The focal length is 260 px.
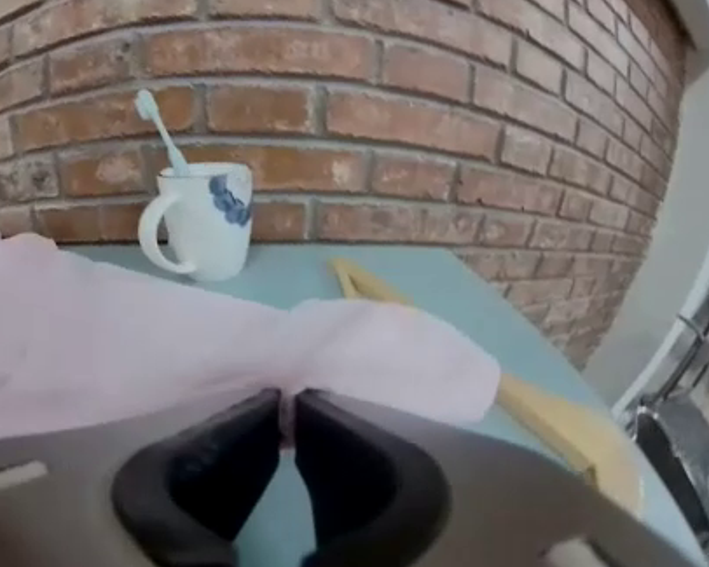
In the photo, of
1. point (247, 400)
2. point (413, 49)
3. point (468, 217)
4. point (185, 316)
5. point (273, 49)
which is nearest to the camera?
point (247, 400)

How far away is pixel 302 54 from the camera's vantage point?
0.20 metres

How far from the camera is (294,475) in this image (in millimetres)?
114

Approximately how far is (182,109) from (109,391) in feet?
0.83

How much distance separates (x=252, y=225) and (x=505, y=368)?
0.27 metres

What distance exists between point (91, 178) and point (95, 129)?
0.181ft

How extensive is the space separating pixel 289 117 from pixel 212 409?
25.8cm

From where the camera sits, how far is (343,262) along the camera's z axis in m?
0.27

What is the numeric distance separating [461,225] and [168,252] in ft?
1.22

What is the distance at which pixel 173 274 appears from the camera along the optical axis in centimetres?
19.9

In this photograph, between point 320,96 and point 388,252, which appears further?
point 388,252

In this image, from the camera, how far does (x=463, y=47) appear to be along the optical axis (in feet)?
0.78

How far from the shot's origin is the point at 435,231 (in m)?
0.35

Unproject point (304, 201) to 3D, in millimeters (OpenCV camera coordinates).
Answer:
(-53, -91, 278)

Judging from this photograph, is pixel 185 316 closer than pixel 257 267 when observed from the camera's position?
Yes

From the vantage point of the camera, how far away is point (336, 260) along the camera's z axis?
10.70 inches

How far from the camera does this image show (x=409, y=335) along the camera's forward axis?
0.496 feet

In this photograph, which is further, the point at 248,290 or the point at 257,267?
the point at 257,267

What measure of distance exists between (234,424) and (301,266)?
195 mm

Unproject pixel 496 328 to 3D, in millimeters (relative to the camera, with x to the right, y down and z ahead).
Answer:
(122, 39, 222)

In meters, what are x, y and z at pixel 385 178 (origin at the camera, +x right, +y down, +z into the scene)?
(0.038, -0.119, 0.293)

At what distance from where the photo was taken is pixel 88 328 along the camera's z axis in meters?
0.12

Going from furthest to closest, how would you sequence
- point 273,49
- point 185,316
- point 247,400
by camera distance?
point 273,49 → point 185,316 → point 247,400
